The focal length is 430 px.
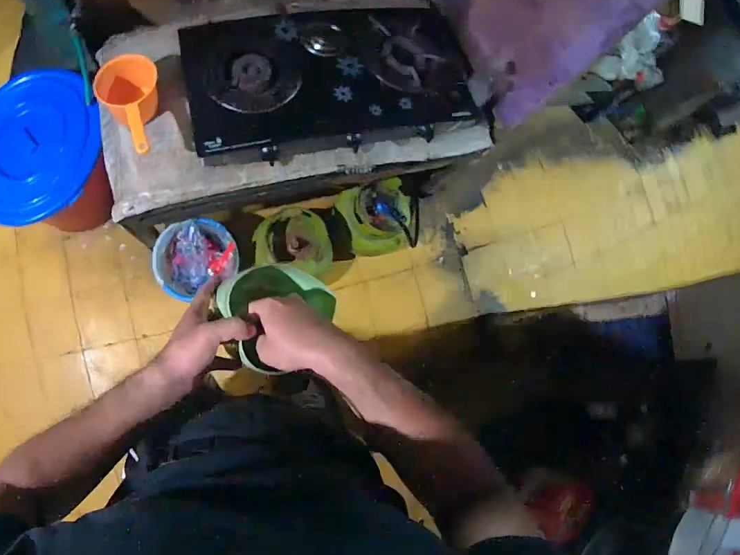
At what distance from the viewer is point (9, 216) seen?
33.26 inches

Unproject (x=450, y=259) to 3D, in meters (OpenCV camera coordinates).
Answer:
(0.310, -0.063, 1.620)

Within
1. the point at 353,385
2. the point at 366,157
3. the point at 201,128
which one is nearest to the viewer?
the point at 353,385

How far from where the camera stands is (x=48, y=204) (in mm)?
880

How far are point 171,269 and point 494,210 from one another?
49.32 inches

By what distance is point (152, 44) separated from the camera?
854 millimetres

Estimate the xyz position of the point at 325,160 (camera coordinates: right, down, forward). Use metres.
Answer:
(-0.098, -0.268, 0.961)

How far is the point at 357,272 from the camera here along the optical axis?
4.699ft

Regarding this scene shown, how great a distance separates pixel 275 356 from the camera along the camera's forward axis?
0.45m

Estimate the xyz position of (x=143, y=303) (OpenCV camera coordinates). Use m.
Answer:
(-0.766, 0.099, 1.322)

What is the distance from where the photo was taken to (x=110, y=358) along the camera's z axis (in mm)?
1230

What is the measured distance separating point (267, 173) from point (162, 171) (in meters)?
0.24

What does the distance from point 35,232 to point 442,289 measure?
4.967 ft

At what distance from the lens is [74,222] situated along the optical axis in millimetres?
1236

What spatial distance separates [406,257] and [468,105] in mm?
593

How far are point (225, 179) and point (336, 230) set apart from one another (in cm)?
49.2

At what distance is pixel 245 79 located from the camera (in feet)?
2.82

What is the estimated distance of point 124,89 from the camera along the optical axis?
874 mm

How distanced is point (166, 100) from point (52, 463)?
2.825 feet

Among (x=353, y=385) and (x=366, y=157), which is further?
(x=366, y=157)

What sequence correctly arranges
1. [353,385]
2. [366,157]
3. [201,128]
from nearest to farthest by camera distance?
[353,385], [201,128], [366,157]

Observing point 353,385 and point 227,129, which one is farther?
point 227,129
